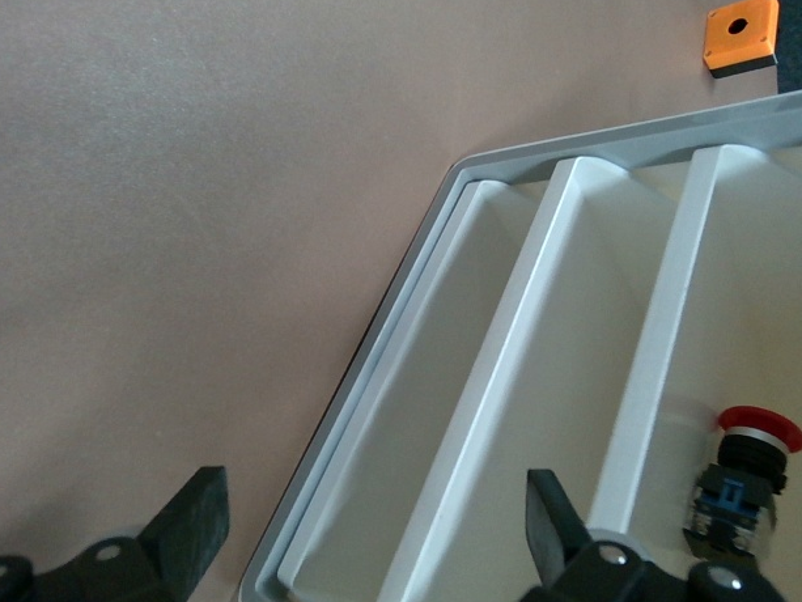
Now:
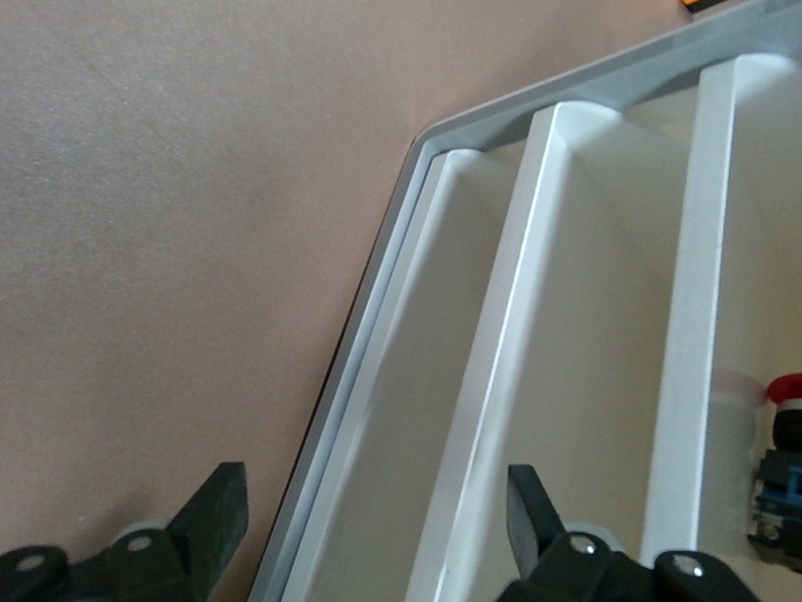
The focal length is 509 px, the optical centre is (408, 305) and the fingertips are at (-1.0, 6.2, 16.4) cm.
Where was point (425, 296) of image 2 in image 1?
[445, 301]
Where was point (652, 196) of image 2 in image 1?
[645, 243]
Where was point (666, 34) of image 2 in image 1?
[672, 116]
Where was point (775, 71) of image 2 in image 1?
[750, 160]
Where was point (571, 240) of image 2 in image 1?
[572, 271]
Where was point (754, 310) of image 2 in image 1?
[717, 350]
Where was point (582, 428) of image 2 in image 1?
[560, 426]
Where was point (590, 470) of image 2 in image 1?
[562, 461]
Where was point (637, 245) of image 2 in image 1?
[628, 283]
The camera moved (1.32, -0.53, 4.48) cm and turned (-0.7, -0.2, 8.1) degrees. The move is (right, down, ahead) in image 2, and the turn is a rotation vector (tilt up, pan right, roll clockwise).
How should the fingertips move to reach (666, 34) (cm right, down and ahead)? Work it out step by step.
Match in image 1: (672, 116)
Lens distortion: small
Corrected for the turn = (672, 116) rotated by (0.7, 0.2, -8.1) degrees = (646, 73)
Shift in y = 73 − 34 = 39 px
Pixels from centre = 73 − 305 = -232 px
Depth = (focal length × move down − pixels from centre × move ahead) / shift = (509 × (-0.53) − (-232) × 4.48) / 39 = (-269.77 − (-1039.36)) / 39 = 769.59 / 39 = 19.7 cm
Right of the camera ≈ 10.1 cm
Down from the camera ≈ -10.6 cm
From the fingertips = (right, down, depth) − fingertips = (10.1, -10.6, 19.7) − (-1.0, 6.2, 16.4) = (11.1, -16.8, 3.3) cm
Between the fingers? no
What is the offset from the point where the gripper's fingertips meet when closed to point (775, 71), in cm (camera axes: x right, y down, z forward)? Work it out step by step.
Match in image 1: (750, 160)
Lens distortion: small
Corrected for the turn = (750, 160) rotated by (0.7, 0.2, -8.1) degrees = (730, 106)
Shift in x = 730 − 775 = -45 px
Pixels from centre = 730 − 408 = 322 px
Depth = (focal length × move right − pixels from centre × move ahead) / shift = (509 × 1.32 − 322 × 4.48) / (-45) = (671.88 − 1442.56) / (-45) = -770.68 / (-45) = 17.1 cm
Right of the camera ≈ 12.5 cm
Down from the camera ≈ -8.0 cm
From the fingertips = (right, down, depth) − fingertips = (12.5, -8.0, 17.1) − (-1.0, 6.2, 16.4) = (13.5, -14.2, 0.7) cm
Between the fingers? no
